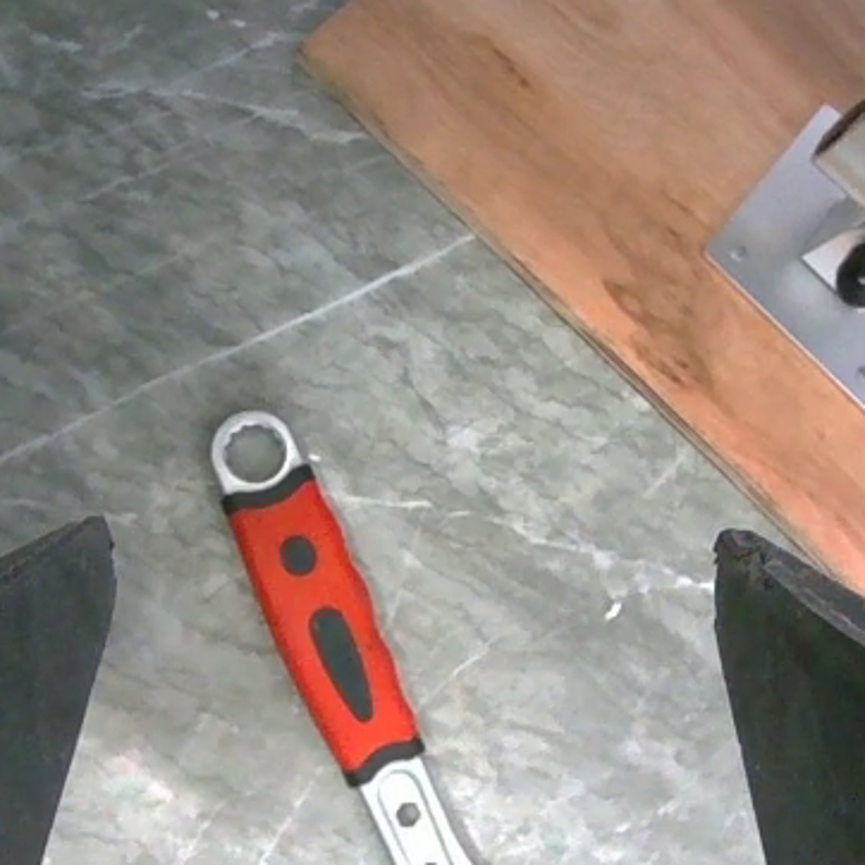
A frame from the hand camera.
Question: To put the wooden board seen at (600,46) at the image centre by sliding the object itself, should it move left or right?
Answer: left

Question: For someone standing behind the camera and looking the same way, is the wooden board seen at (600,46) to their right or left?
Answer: right

